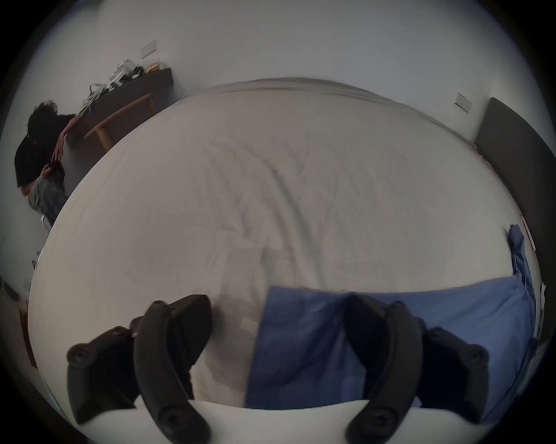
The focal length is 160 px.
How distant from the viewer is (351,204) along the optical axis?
14.7cm

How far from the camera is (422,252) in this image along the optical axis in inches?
4.47

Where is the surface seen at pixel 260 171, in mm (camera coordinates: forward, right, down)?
(176, -20, -57)

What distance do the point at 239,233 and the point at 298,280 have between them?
59 millimetres

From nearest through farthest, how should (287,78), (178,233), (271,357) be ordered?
1. (271,357)
2. (178,233)
3. (287,78)

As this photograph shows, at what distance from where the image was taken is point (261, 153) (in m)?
0.201

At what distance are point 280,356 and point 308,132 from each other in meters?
0.287

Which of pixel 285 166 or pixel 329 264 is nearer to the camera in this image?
pixel 329 264

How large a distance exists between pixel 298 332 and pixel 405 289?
9.0 cm

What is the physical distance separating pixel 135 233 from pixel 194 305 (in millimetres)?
124

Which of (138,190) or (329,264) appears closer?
(329,264)

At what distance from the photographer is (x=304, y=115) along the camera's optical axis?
29.9 cm

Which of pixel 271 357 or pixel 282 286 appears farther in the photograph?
pixel 282 286

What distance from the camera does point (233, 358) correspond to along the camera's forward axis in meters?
0.076

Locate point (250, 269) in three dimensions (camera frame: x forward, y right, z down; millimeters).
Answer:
(113, -20, 33)

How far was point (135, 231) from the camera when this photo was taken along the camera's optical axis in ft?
0.437

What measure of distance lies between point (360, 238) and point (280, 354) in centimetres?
10.5

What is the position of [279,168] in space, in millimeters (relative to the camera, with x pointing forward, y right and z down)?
(180, 1, -61)

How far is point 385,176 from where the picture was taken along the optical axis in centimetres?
17.6

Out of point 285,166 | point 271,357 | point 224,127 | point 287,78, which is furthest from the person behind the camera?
point 287,78

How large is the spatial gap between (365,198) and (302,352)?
5.81 inches

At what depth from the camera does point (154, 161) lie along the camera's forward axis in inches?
8.49

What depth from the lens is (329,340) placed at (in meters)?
0.086
